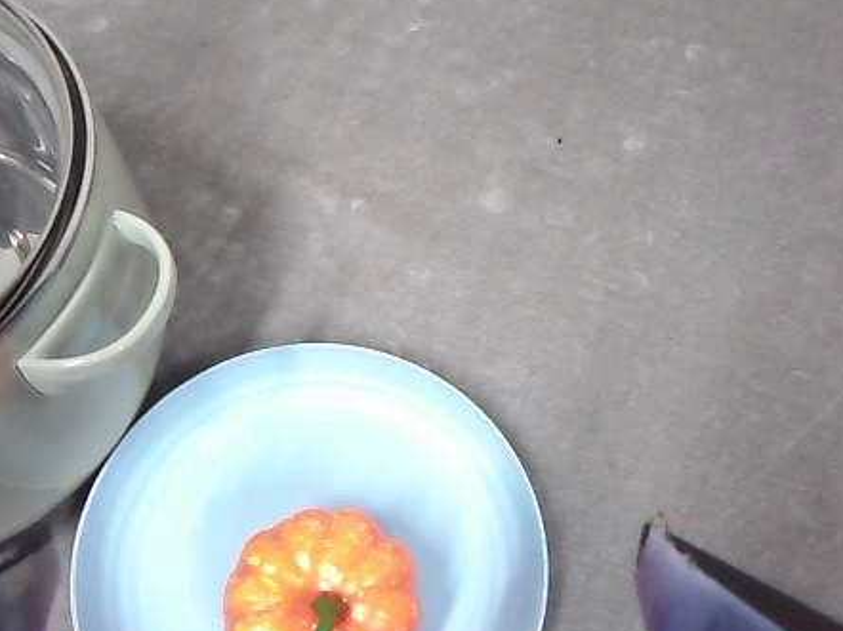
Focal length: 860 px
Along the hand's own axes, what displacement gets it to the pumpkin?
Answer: Left 1.0 centimeters, down 12.2 centimeters, forward 15.1 centimeters
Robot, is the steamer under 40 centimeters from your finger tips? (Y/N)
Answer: Y
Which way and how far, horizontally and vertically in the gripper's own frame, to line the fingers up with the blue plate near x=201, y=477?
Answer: Left 6.8 centimeters, down 11.4 centimeters
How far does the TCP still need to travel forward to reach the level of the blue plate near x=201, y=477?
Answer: Approximately 24.1 centimeters
